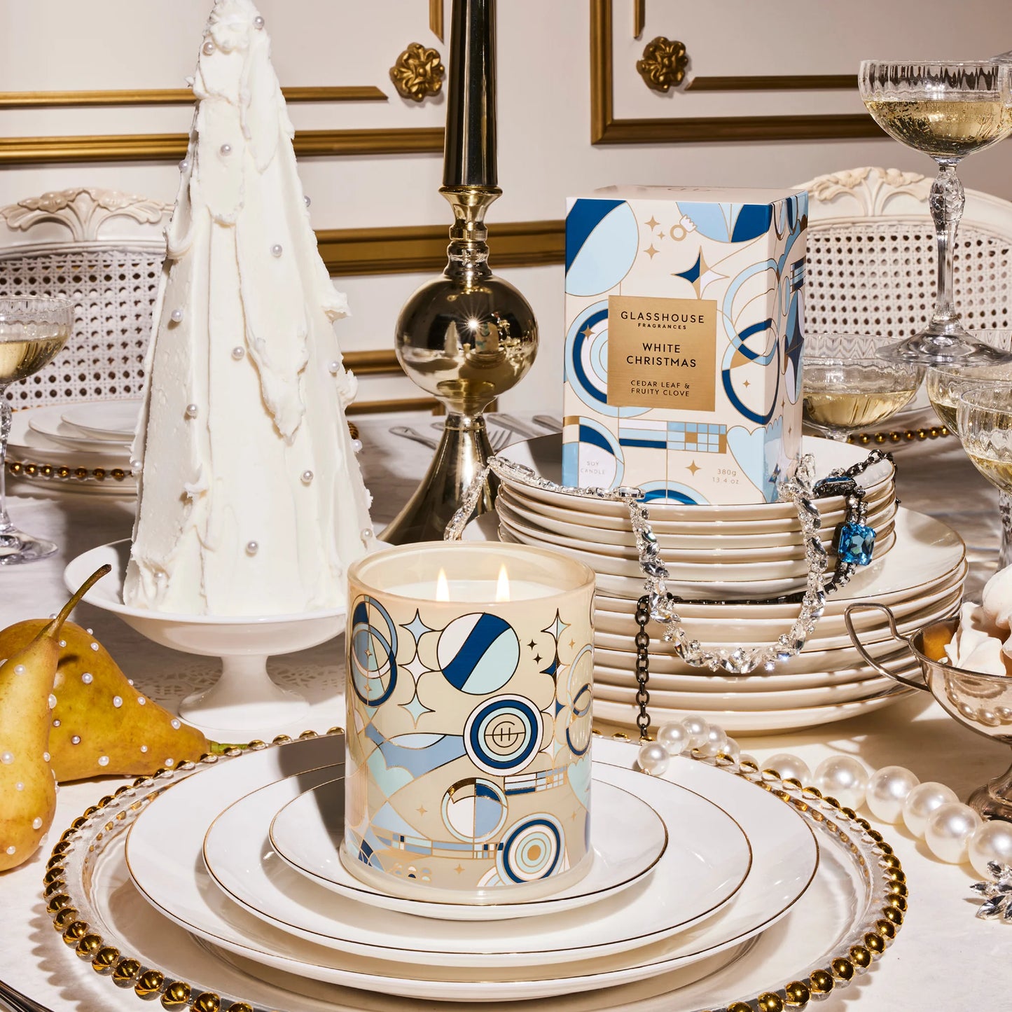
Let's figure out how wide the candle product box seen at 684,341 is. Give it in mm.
About 113 mm.
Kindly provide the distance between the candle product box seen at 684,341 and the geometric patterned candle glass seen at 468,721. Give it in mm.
About 347 mm.
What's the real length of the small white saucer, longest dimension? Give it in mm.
About 134 mm.
